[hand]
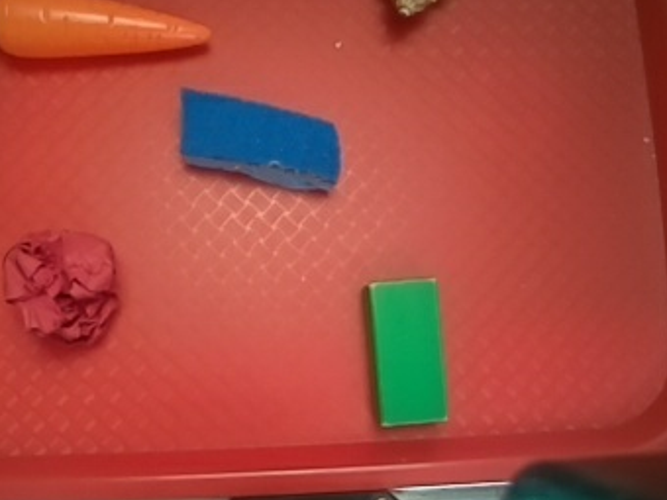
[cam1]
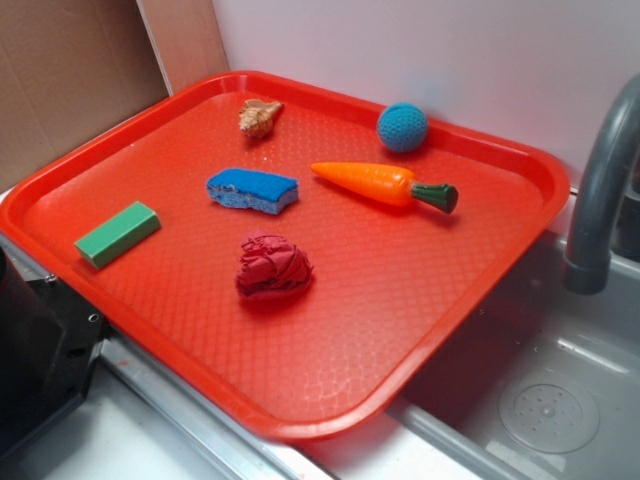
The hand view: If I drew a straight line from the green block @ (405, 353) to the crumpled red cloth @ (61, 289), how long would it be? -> 5.5 in.
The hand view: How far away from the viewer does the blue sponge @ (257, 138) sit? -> 10.8 in.
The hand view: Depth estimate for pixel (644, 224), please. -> 11.6 in.
